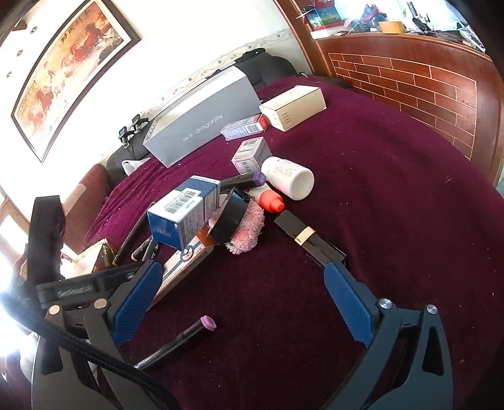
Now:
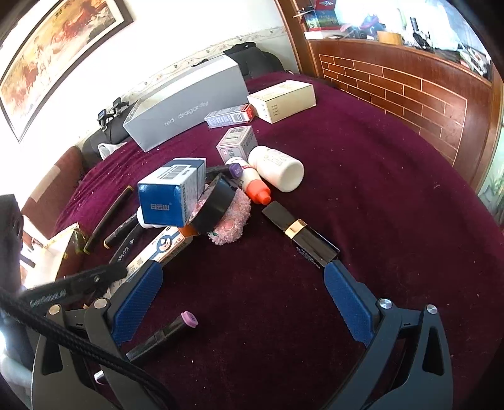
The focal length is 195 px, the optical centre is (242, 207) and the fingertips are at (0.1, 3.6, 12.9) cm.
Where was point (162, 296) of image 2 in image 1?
[184, 302]
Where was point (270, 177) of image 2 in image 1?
[281, 187]
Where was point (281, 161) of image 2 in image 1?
[290, 171]
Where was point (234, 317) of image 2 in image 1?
[248, 321]
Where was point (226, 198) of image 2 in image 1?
[240, 210]
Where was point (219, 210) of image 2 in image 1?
[234, 222]
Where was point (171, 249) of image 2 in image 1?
[193, 258]
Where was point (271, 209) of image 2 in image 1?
[282, 218]
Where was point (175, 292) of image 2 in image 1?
[196, 298]
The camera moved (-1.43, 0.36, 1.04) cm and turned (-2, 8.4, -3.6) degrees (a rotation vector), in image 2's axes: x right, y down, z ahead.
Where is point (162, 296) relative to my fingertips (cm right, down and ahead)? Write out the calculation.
In image 1: (184, 302)
Lens distortion: too large to triangulate
Depth by eye ≈ 15.8 cm
Right of the camera ≈ -7.6 cm
Down from the camera ≈ 8.4 cm
From the fingertips = (right, down, depth) - fingertips = (-7.6, 8.4, 15.8) - (0.1, 3.6, 12.9) = (-7.7, 4.8, 2.9) cm
Would the fingertips close on that exact spot? no
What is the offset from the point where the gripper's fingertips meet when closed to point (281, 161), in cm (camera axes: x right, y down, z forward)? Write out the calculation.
In image 1: (290, 171)
Lens distortion: small
With the camera's turn undone = (290, 171) rotated by (2, -8.4, 3.6) degrees = (263, 167)
Shift in x = 263 - 281 = -18 px
Pixels from centre = 263 - 242 = 21 px
Depth = (focal length · move right - pixels from centre · move ahead) / shift = (195 · (-1.43) - 21 · 1.04) / (-18) = (-278.85 - 21.84) / (-18) = -300.69 / (-18) = 16.7 cm
Right of the camera ≈ 3.5 cm
Down from the camera ≈ -4.1 cm
From the fingertips = (right, down, depth) - fingertips = (3.5, -4.1, 16.7) - (0.1, 3.6, 12.9) = (3.4, -7.7, 3.8) cm
Would the fingertips close on that exact spot? no
